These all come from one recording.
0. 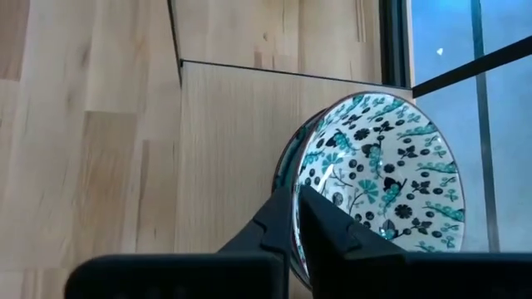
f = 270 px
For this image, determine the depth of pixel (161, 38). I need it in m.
0.237m
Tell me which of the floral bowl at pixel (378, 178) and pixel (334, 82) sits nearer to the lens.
The floral bowl at pixel (378, 178)
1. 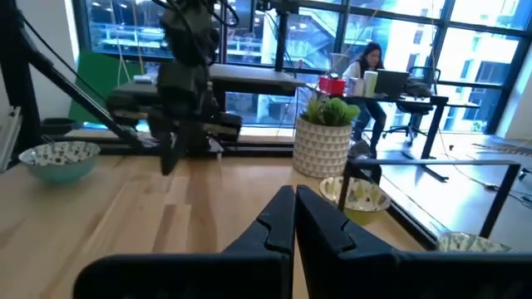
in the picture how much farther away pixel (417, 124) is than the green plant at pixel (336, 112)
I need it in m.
3.025m
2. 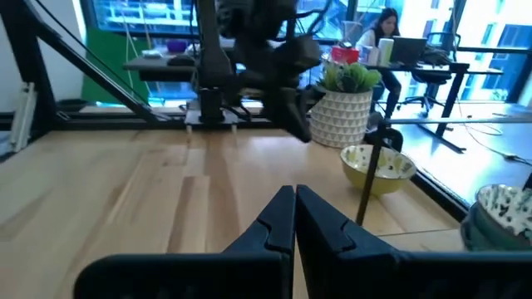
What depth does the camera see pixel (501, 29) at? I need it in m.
3.557m
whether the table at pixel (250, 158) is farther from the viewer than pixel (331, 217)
Yep
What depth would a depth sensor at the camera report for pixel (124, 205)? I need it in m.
0.389m
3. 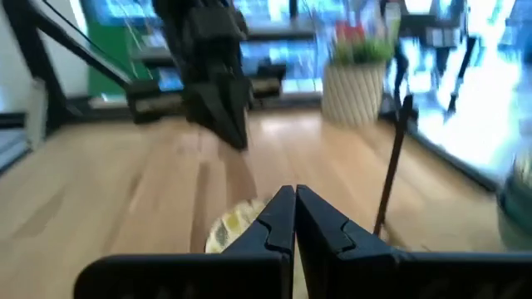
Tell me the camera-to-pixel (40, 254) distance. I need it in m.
0.298m
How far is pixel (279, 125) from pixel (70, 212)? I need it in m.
0.406m
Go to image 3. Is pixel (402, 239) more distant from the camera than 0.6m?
Nope
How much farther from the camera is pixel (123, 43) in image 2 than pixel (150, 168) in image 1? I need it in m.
2.115m
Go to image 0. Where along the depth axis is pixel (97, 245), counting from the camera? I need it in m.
0.208m
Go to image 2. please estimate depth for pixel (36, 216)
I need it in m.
0.354m
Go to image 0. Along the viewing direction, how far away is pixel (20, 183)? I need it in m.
0.198m
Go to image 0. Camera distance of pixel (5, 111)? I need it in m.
0.200m
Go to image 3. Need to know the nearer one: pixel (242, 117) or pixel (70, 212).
Pixel (242, 117)
